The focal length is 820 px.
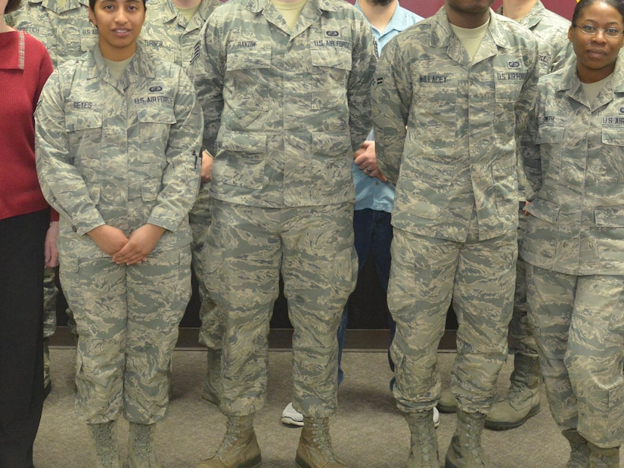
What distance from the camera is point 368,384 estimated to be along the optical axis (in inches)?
156

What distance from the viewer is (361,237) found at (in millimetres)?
3695

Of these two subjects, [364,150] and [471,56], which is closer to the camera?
[471,56]

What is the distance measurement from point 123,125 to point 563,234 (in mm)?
1439

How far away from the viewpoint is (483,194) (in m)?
2.63

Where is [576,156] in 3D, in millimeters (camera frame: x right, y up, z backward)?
(845, 255, -2651)

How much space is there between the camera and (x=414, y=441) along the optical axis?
2.96 metres

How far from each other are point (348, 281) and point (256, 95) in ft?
2.26

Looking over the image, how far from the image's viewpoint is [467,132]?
263 cm

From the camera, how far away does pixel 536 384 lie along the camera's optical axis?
3633mm

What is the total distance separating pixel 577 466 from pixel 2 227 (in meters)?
2.11

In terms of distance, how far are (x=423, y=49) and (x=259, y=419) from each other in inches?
67.7

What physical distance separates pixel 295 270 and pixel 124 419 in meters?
1.19

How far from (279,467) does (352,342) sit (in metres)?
1.42

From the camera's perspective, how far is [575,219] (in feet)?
8.70

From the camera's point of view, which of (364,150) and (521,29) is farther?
(364,150)

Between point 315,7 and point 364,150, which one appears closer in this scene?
point 315,7

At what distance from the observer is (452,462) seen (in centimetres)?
302

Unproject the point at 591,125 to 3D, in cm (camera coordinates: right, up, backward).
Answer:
(88, 35, -262)

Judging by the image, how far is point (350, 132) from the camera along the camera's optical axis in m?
2.79

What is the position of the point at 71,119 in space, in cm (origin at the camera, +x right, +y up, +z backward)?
(-74, 35, -247)
